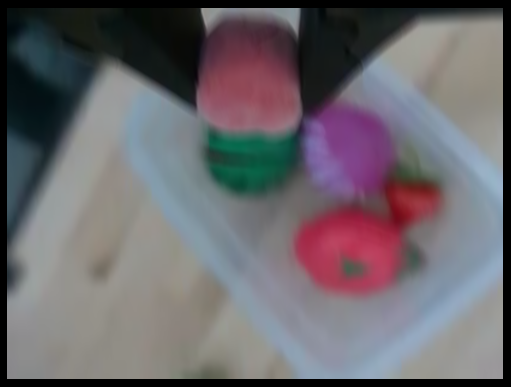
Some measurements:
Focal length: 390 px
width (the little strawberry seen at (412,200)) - 0.033 m.
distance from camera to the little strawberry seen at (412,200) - 0.224 m.
